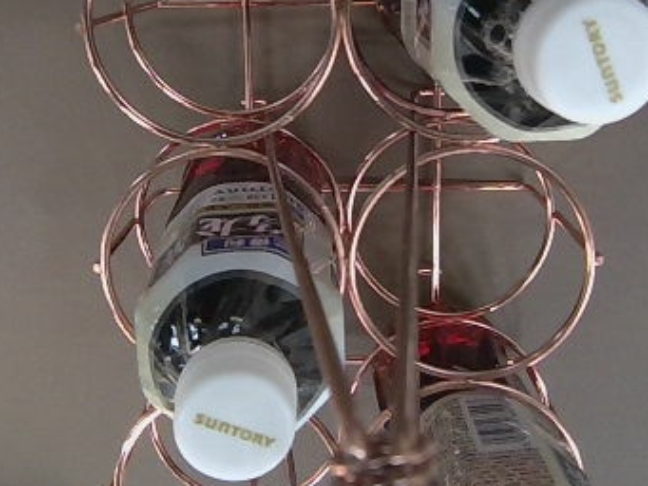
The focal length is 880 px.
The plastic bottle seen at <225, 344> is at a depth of 22.3 centimetres.
